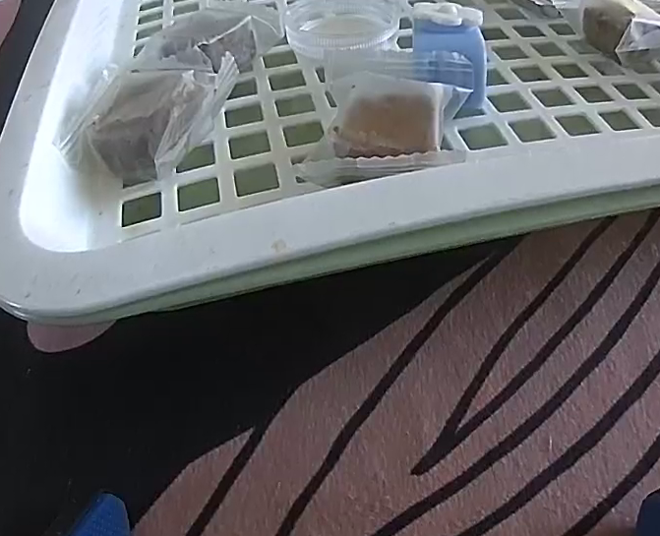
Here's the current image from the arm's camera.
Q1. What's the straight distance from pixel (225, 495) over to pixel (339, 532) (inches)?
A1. ~1.0in

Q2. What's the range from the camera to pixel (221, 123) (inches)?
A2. ~6.8in

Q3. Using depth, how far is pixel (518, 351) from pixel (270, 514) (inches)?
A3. ~2.6in

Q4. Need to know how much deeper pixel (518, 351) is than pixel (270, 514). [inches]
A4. ~0.8in

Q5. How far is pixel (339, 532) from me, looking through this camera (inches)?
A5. ~4.2in

